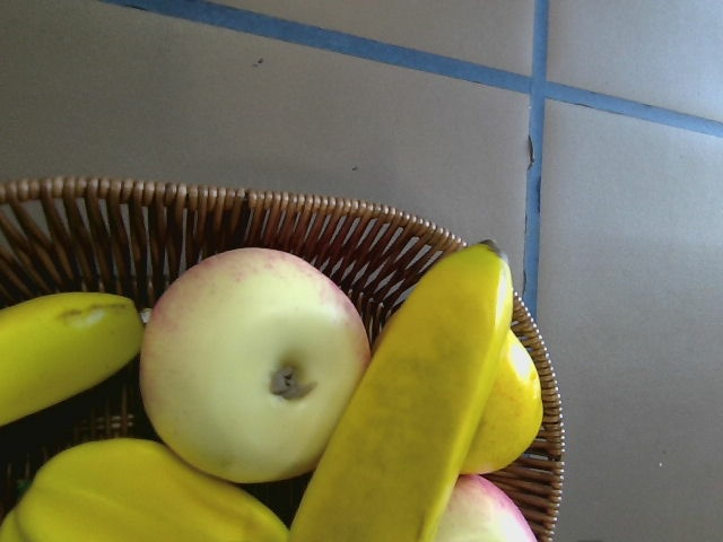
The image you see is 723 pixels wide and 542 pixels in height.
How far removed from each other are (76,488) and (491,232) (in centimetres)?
22.2

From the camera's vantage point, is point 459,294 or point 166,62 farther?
point 166,62

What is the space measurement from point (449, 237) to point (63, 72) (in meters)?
0.170

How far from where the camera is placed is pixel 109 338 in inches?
7.11

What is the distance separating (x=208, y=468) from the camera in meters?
0.165

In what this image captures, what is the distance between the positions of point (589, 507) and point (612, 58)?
27.5cm

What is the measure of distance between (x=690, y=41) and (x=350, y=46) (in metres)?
0.249

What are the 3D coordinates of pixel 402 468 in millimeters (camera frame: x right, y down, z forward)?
(11, 56, 148)

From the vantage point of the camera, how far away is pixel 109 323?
0.593ft

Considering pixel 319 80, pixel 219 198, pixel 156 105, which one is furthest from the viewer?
pixel 319 80

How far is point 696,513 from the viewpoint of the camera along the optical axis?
35.2 cm

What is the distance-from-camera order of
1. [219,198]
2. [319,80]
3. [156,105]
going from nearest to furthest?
[219,198]
[156,105]
[319,80]

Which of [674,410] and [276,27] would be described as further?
[674,410]

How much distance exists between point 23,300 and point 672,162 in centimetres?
37.0

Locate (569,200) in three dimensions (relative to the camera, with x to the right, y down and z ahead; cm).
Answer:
(12.2, -4.1, 30.8)

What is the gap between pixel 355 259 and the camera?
23.1cm

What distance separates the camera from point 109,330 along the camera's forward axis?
18.1 centimetres

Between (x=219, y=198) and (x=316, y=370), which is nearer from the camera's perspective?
(x=316, y=370)

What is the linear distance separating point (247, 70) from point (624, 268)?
0.818ft

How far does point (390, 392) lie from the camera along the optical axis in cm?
15.4

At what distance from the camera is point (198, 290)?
6.44 inches

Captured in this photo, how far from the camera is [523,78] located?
29.5 cm

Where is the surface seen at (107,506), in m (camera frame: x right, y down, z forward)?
(-0.080, 0.074, 0.162)
